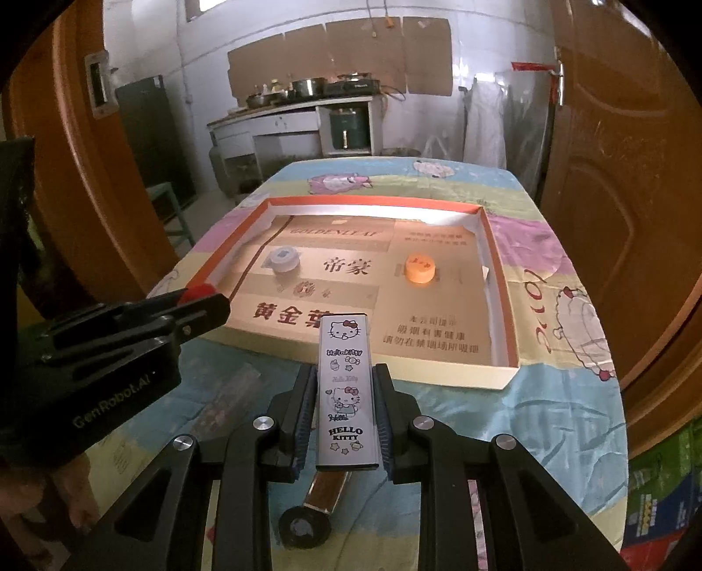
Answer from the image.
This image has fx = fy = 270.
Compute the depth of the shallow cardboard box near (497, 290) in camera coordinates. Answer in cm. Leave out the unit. 21.4
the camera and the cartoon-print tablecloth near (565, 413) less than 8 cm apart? No
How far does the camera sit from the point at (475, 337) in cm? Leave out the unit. 20.3
